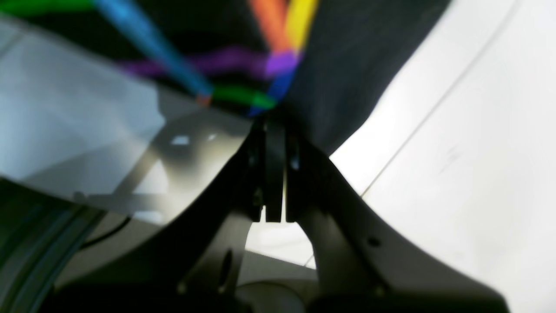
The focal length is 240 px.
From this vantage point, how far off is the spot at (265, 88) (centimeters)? 10.9 centimeters, roughly.
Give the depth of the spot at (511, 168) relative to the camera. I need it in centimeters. I'd say 15.5 centimeters.
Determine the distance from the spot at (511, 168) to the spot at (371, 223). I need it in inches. 6.3 inches
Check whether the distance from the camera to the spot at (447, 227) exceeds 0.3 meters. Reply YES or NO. NO
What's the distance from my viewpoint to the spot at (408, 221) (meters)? It's roughly 0.172 meters from the lens.
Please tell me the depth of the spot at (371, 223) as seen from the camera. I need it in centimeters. The depth is 6.1 centimeters.
